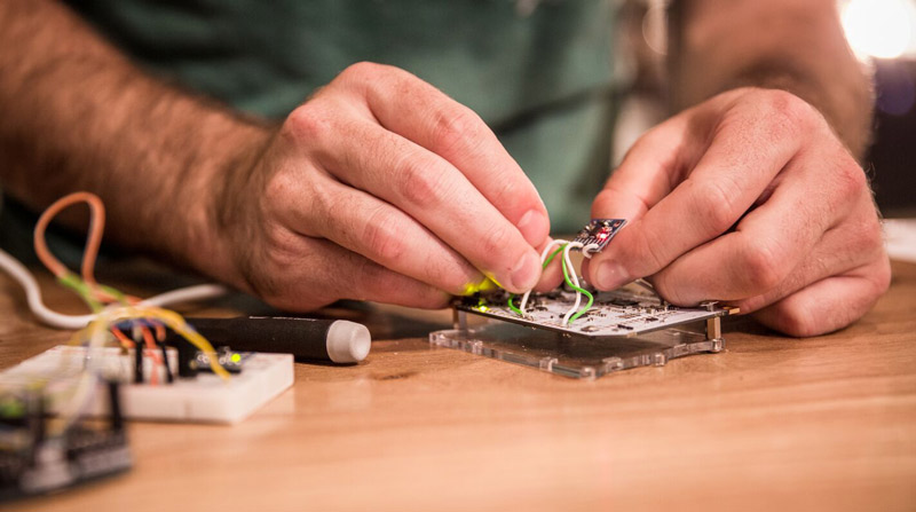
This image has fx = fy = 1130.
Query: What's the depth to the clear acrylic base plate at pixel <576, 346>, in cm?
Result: 45.5 cm.
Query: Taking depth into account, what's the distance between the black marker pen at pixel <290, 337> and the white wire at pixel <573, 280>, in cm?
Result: 12.1 cm.
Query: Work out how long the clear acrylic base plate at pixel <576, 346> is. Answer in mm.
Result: 118 mm.
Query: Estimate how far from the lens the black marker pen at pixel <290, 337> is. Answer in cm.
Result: 44.0 cm.
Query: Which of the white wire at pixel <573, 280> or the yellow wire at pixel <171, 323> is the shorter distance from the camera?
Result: The yellow wire.
